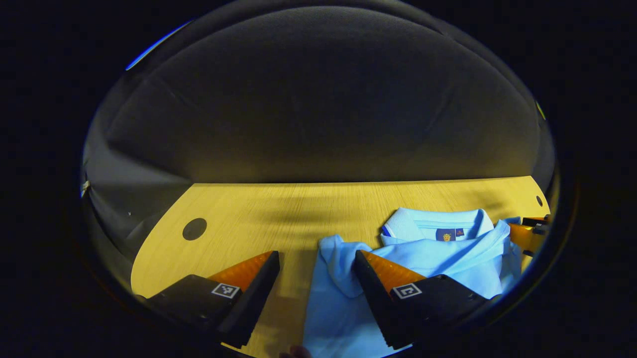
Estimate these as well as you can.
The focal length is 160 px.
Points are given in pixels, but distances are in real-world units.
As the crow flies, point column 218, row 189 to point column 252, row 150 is 0.148 meters.
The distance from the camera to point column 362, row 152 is 0.187 meters.
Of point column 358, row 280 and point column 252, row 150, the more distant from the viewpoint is point column 252, row 150.
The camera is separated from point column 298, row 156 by 0.200 meters.
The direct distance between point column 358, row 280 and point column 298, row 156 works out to 0.173 meters.
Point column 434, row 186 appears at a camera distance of 0.216 meters.
